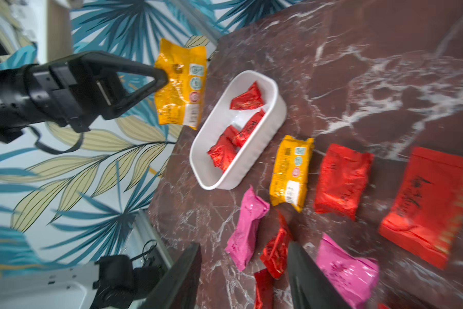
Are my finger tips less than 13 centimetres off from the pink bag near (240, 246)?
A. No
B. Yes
A.
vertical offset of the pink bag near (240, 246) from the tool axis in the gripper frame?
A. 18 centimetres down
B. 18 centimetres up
A.
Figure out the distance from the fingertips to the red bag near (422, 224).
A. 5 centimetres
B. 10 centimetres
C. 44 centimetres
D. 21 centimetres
D.
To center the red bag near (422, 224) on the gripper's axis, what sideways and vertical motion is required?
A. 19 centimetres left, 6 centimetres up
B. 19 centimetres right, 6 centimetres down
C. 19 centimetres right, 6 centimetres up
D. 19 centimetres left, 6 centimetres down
B.
